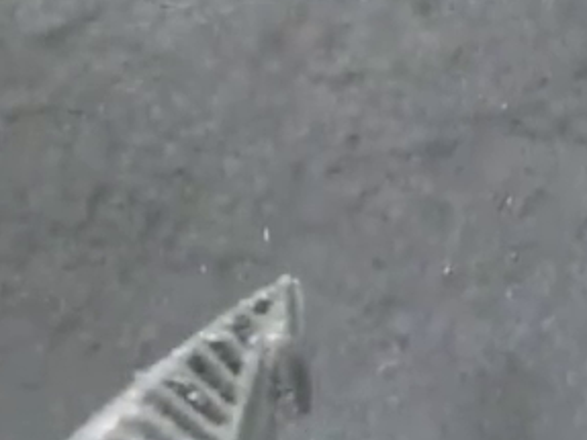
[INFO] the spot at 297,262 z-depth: 7 inches
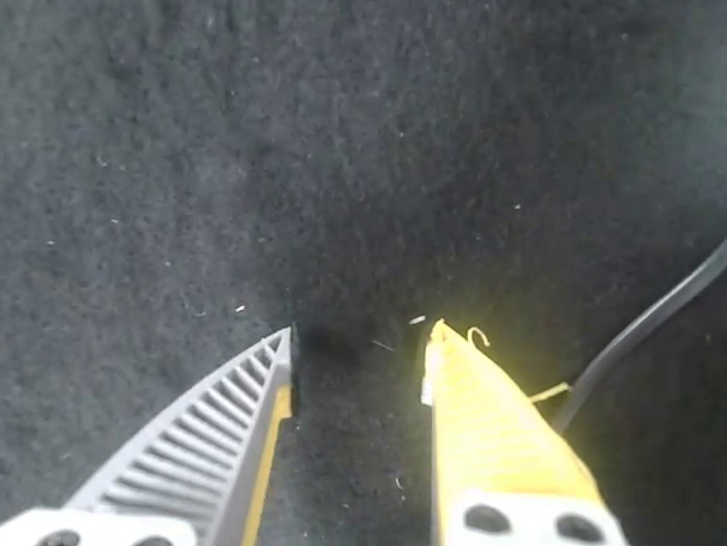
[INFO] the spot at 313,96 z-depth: 5 inches
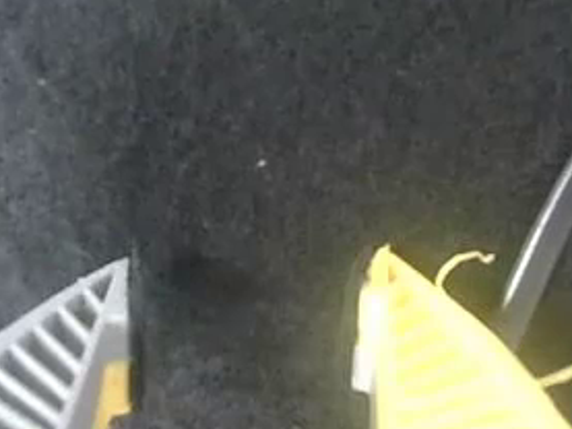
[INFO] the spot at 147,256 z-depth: 5 inches
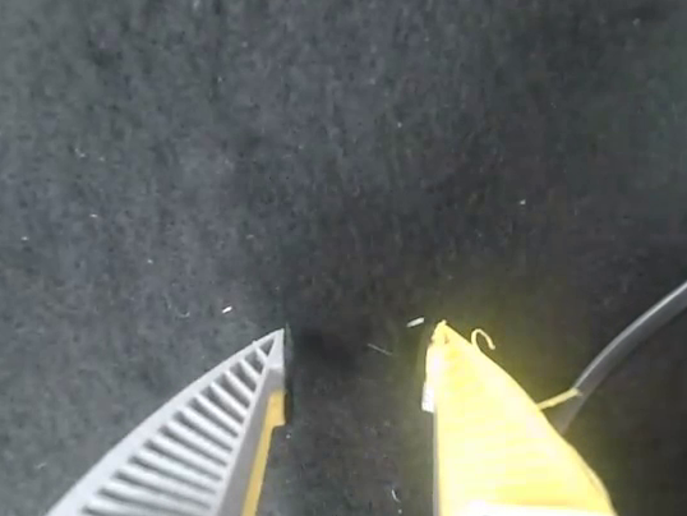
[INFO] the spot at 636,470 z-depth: 5 inches
